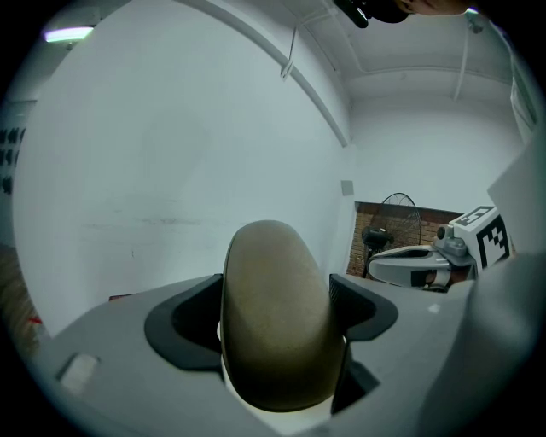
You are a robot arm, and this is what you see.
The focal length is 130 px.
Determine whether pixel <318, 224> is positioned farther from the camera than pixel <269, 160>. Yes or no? Yes
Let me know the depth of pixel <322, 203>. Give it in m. Around 1.140m
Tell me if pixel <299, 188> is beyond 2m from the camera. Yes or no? No
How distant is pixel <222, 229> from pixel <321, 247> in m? Around 1.052m
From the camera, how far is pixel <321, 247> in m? Around 1.248m
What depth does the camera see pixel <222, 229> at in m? Around 0.490m
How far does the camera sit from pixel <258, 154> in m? Around 0.570m
